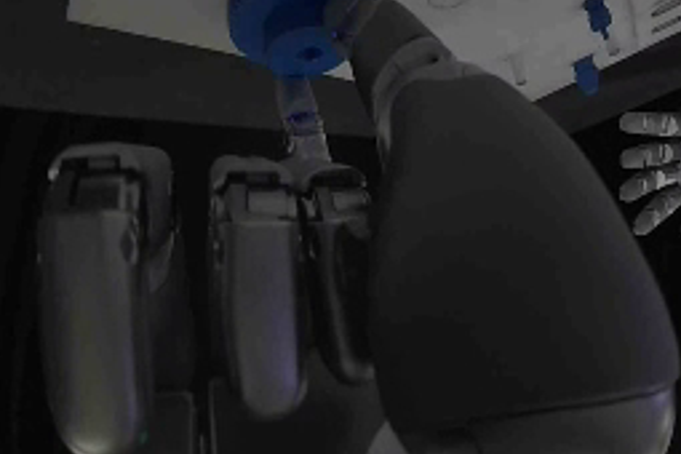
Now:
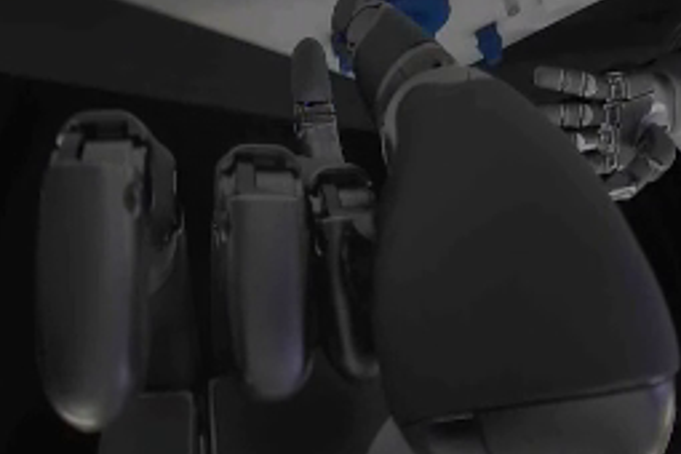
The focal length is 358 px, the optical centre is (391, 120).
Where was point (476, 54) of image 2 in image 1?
[571, 81]
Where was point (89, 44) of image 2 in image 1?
[227, 94]
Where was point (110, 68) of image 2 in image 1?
[242, 111]
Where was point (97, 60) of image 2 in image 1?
[231, 106]
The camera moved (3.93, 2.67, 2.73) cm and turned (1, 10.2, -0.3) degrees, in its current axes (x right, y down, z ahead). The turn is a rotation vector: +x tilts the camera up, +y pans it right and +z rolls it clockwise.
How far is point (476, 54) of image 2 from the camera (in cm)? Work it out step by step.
In image 1: (571, 81)
Lens distortion: too large to triangulate
Depth ≈ 34.7 cm
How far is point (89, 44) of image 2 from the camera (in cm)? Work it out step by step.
In image 1: (227, 94)
Lens distortion: too large to triangulate
Depth ≈ 16.9 cm
